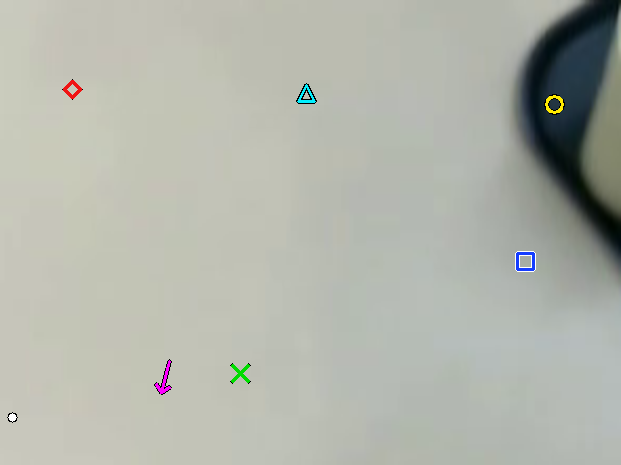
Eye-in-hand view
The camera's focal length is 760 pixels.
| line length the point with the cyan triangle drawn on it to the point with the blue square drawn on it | 15.0 centimetres |
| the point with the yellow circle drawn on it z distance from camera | 39.3 centimetres |
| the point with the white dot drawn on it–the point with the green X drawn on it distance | 14.6 centimetres |
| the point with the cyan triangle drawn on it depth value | 42.1 centimetres |
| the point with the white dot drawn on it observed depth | 42.3 centimetres |
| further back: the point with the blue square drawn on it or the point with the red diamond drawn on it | the point with the red diamond drawn on it |
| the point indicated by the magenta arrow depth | 40.9 centimetres |
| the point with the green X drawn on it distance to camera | 40.4 centimetres |
